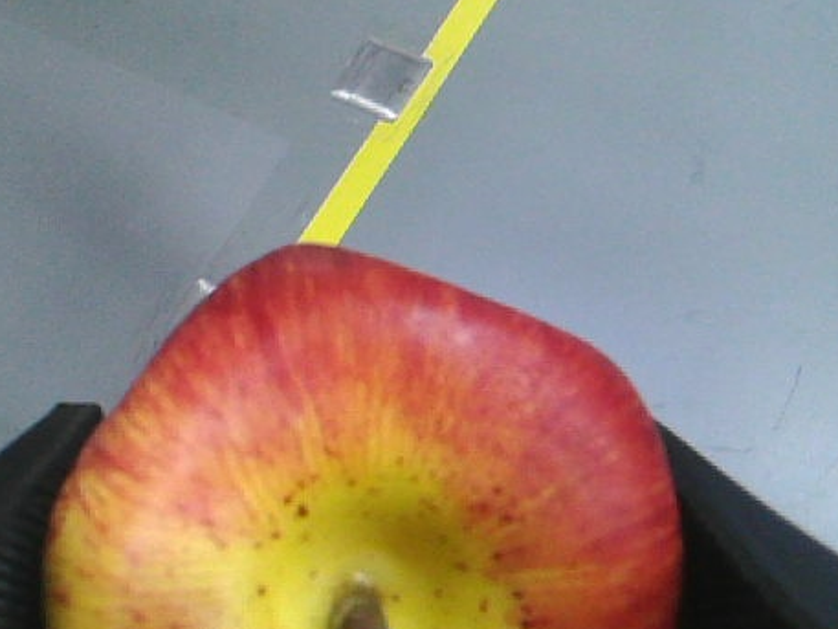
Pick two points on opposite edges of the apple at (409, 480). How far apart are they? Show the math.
True size ≈ 6.4 cm
Endpoints: (66, 480), (672, 480)
Size in pixels = 672 − 66 = 606 px
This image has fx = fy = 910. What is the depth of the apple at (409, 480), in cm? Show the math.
Distance = focal length × true size / size in pixels = 910 × 6.4 / 606 = 9.6 cm
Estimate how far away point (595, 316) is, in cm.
110.8
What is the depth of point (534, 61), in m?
1.30
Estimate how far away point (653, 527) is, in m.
0.09
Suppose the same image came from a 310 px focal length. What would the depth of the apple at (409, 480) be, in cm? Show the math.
Distance = focal length × true size / size in pixels = 310 × 6.4 / 606 = 3.3 cm
